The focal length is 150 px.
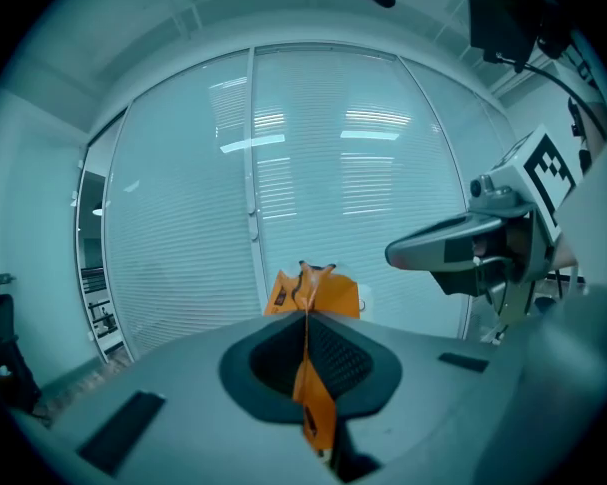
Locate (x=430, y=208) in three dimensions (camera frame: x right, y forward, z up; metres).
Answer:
(0.589, 0.566, 0.155)

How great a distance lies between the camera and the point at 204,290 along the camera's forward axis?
534 millimetres

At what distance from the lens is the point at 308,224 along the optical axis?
55.5 cm

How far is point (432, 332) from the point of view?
611 millimetres

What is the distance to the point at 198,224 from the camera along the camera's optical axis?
525 mm

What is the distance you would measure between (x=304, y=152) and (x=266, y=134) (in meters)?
0.181

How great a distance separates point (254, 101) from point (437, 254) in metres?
0.853

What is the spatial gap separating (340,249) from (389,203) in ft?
0.934

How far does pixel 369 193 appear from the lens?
557mm

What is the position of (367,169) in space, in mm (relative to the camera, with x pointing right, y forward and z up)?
(263, 553, 299)

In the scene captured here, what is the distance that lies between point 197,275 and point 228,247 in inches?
7.26

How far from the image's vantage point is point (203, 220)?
0.526 m

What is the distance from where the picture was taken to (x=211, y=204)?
0.526 m

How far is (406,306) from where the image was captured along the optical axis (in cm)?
59.1

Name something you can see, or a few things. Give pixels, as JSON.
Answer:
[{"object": "orange pack", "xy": [312, 289]}]
